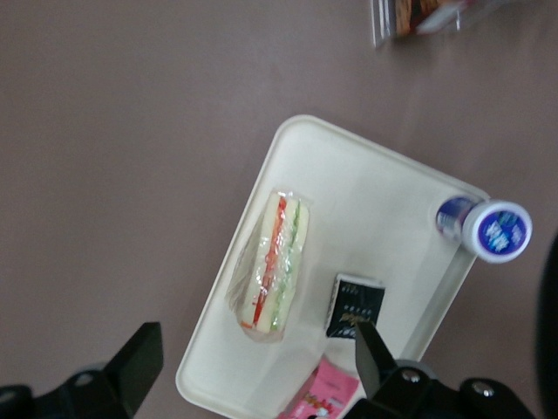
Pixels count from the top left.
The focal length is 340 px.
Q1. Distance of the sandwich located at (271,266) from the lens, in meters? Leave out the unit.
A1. 0.33

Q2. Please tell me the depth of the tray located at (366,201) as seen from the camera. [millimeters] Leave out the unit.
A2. 383

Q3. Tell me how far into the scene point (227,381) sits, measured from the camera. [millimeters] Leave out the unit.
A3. 423

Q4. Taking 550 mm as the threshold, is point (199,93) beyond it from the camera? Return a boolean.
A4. false

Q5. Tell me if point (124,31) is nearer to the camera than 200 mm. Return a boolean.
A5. false

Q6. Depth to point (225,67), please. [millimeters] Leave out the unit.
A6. 365

